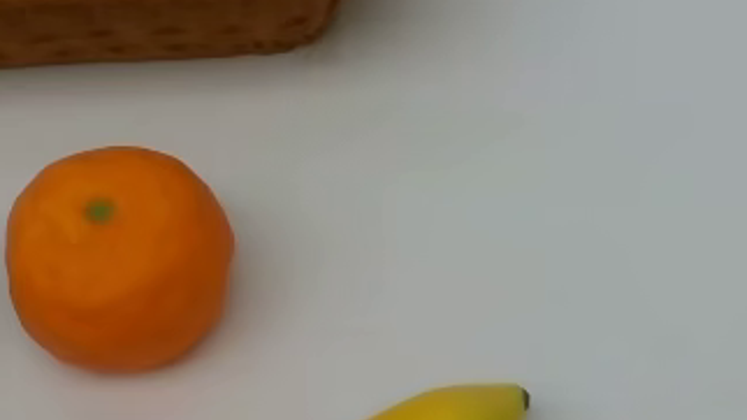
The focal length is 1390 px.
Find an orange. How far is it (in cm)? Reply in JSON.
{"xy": [114, 237], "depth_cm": 43.0}
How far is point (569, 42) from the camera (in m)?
0.56
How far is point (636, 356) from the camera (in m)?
0.46
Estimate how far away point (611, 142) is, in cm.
52.6
